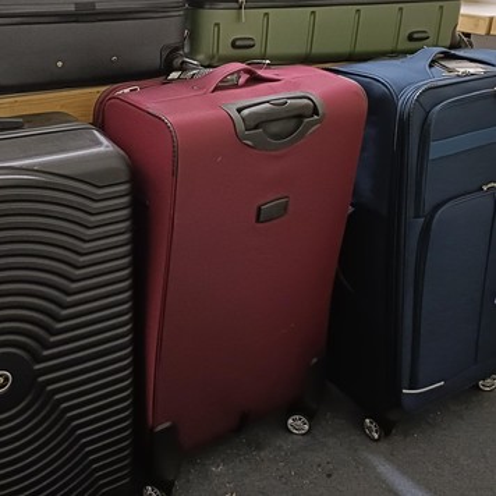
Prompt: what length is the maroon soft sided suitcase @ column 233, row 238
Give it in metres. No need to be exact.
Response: 0.8 m, roughly.

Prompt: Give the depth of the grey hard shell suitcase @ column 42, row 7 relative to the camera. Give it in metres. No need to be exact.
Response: The depth is 1.7 m.

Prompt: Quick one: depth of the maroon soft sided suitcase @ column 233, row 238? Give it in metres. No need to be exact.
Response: It's about 1.7 m away.

